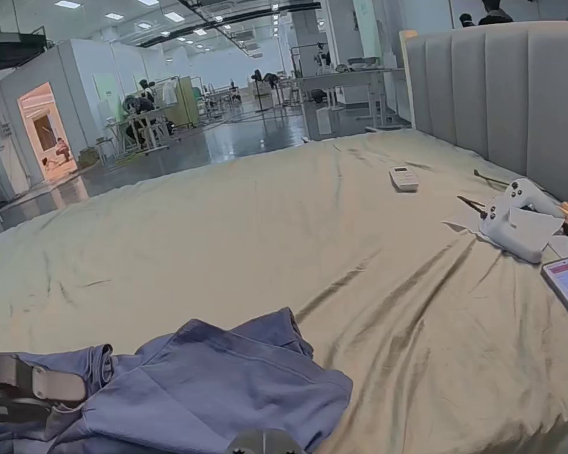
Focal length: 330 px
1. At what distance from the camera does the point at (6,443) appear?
20.7 cm.
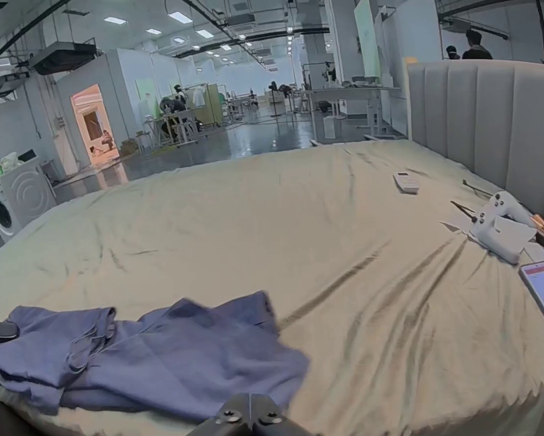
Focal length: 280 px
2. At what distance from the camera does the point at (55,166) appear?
606.1 cm.
